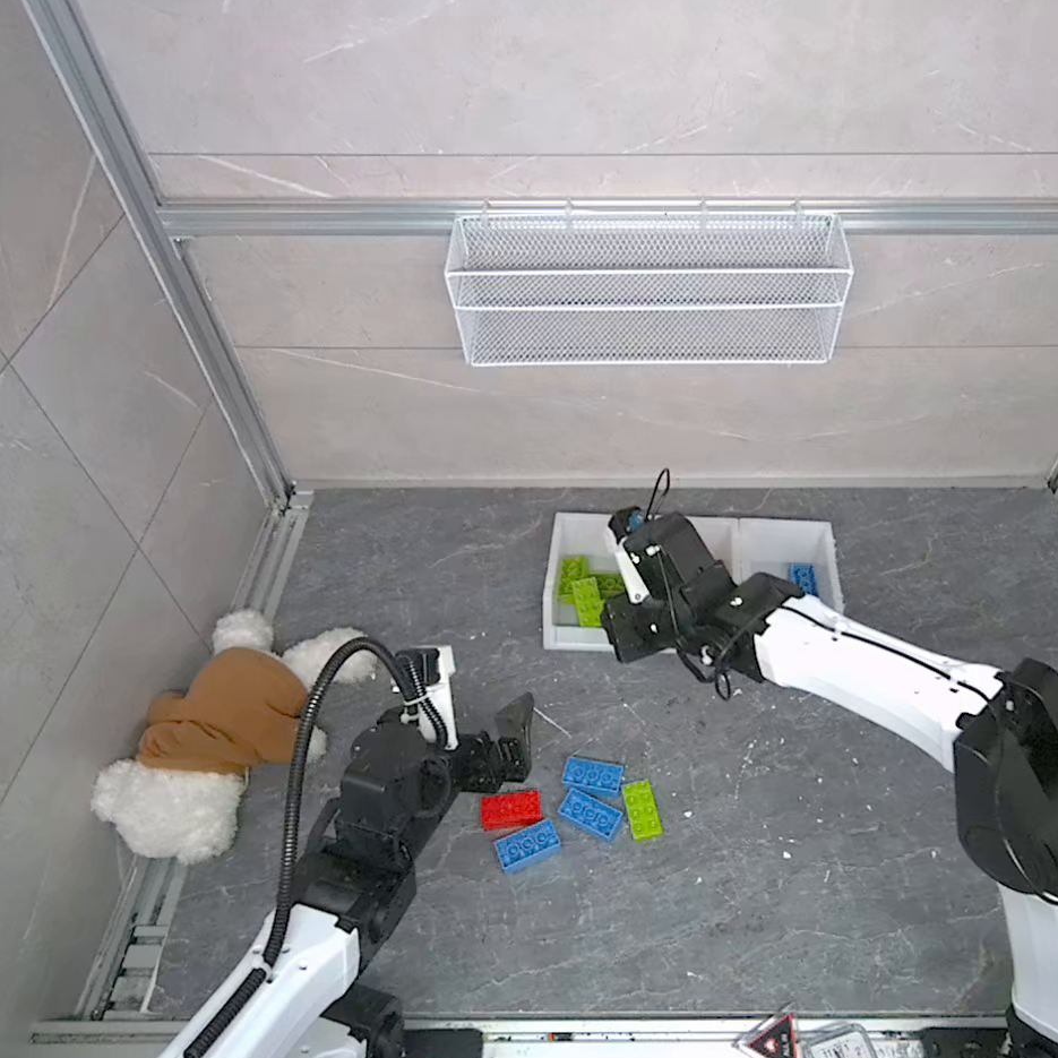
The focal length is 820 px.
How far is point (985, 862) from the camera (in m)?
0.55
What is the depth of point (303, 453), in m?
1.24
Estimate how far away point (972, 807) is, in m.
0.53
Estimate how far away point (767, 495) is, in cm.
122.8
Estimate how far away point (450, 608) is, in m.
1.09
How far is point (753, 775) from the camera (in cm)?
94.1
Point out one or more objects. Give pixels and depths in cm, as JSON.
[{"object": "blue lego brick", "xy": [583, 811], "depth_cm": 89.2}, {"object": "green lego brick upright", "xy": [644, 813], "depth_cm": 90.4}, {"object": "red lego brick", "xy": [499, 810], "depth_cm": 89.3}, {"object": "white brown plush toy", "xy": [230, 724], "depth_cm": 88.7}, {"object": "blue lego brick", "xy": [607, 779], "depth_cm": 91.8}, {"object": "blue lego brick", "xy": [516, 852], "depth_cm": 87.2}]
